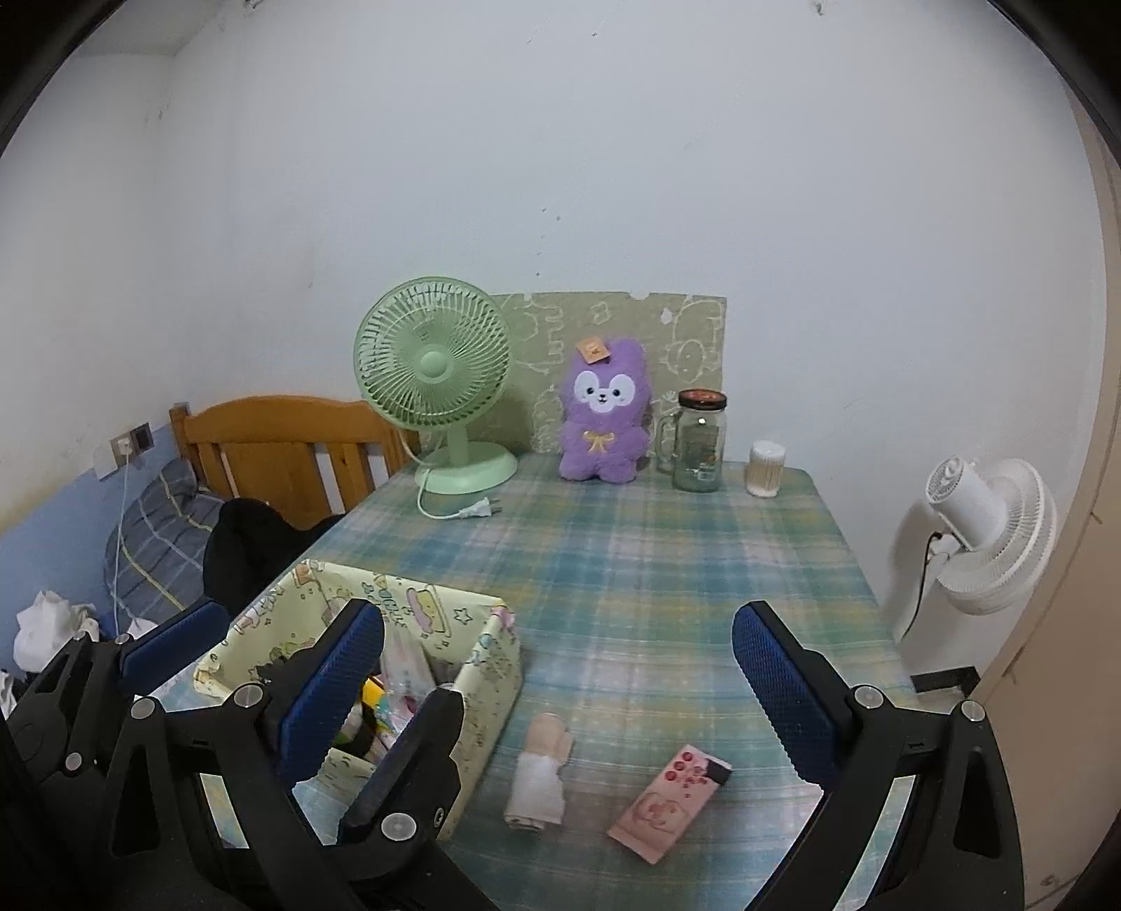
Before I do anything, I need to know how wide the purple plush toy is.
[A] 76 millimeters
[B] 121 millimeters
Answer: B
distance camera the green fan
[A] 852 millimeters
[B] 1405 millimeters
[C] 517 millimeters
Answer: C
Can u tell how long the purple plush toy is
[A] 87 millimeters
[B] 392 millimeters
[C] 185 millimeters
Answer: C
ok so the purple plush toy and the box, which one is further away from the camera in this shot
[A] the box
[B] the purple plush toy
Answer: B
